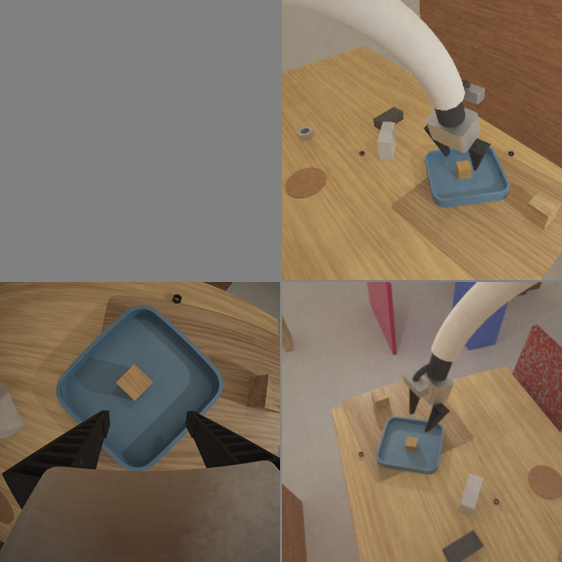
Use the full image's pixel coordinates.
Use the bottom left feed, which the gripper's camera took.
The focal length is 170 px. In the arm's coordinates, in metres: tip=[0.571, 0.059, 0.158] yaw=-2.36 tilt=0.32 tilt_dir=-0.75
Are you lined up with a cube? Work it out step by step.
Cube: pixel (134, 382)
Where the gripper would land: (145, 411)
Error right in the picture: about -0.013 m
Error up in the picture: about 0.035 m
Picture right, in the arm's axes = (cos(yaw), sin(yaw)) = (cos(-2.36), sin(-2.36)) = (-0.710, -0.704)
Picture up, in the arm's axes = (-sin(yaw), cos(yaw)) = (0.704, -0.710)
Move = error right * picture right + error up * picture up = -0.013 * (-0.710, -0.704) + 0.035 * (0.704, -0.710) = (0.034, -0.016) m
Target = tip + move = (0.571, 0.059) + (0.034, -0.016) = (0.605, 0.043) m
Distance to move = sqrt(0.034^2 + (-0.016)^2) = 0.038 m
Lined up (within 0.02 m)? 0.038 >= 0.02, so no
